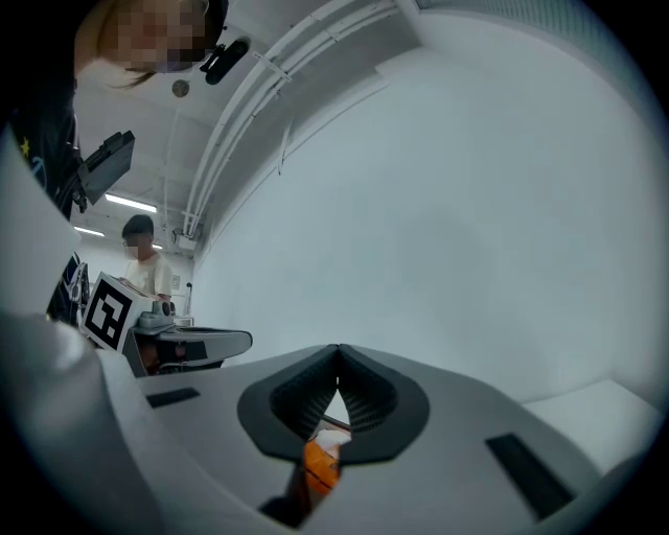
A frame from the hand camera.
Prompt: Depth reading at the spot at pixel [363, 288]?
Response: Roughly 0.53 meters

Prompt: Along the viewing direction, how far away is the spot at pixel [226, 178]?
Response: Roughly 2.86 meters

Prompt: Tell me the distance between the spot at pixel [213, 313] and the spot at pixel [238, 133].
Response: Roughly 2.31 meters

